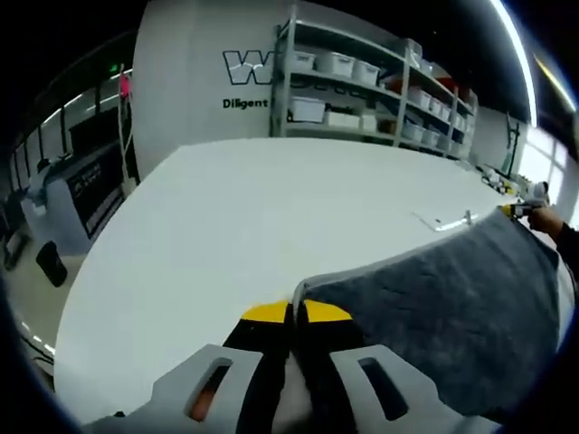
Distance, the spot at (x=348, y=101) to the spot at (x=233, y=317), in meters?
Best guess: 2.815m.
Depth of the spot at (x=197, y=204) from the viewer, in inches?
Depth: 9.4in.
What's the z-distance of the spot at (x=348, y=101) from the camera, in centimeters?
223.6cm or so.
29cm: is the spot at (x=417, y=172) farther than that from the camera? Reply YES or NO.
YES
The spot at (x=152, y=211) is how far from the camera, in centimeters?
21.6cm or so.
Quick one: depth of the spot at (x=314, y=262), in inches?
6.6in.
